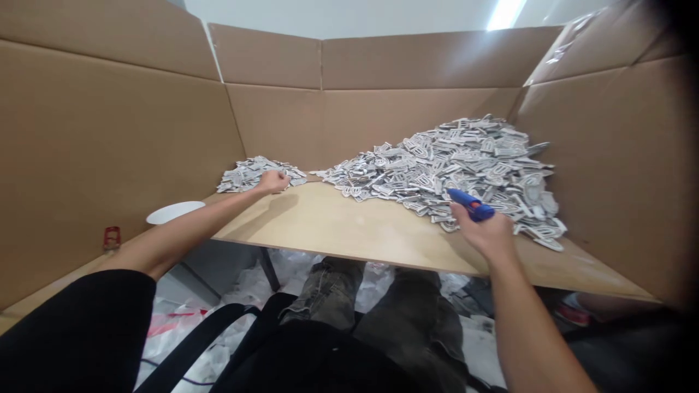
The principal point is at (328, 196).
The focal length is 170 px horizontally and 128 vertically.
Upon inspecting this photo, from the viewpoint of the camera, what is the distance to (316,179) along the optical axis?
773 mm

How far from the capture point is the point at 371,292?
0.841 m

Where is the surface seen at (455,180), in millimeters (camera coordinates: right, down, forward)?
(375, -63, 511)

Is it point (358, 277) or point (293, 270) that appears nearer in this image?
point (358, 277)

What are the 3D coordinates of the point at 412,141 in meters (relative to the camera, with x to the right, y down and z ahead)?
(0.330, -0.288, 0.677)

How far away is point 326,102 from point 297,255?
41.78 inches

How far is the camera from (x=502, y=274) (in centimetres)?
27.3

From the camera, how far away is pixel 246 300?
828mm

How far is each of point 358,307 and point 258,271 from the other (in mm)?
561

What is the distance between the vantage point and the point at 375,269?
943 millimetres

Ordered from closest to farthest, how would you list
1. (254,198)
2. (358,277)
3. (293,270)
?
(254,198) → (358,277) → (293,270)

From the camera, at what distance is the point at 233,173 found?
64.0cm

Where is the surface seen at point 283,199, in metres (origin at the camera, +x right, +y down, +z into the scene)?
(-0.155, 0.011, 0.602)

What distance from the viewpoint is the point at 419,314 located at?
42.1cm

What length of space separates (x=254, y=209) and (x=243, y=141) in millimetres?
445

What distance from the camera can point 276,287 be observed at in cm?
87.0

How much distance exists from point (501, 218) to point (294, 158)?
0.767 meters

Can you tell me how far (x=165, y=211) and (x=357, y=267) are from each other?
1.776ft

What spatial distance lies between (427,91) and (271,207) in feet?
2.723

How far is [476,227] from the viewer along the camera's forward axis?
31.0cm

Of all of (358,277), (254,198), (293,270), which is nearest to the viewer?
(254,198)

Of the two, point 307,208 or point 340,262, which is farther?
point 307,208
